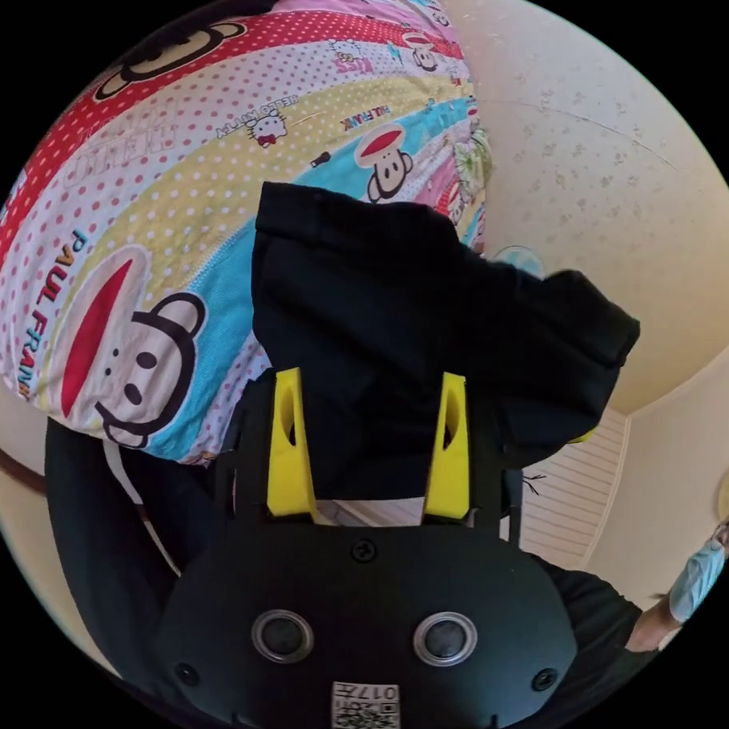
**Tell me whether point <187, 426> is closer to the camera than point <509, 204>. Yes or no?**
Yes

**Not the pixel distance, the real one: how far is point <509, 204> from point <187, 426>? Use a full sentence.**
The real-world distance between point <509, 204> and point <187, 426> is approximately 181.8 cm.

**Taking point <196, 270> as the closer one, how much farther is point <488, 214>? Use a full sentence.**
The range offset of point <488, 214> beyond point <196, 270> is 99.6 cm.

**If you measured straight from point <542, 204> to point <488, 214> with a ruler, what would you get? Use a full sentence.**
The estimated distance from point <488, 214> to point <542, 204> is 39.2 cm.

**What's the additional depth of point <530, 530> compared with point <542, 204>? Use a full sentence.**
Seen from the camera, point <530, 530> lies further off than point <542, 204> by about 67.6 cm.

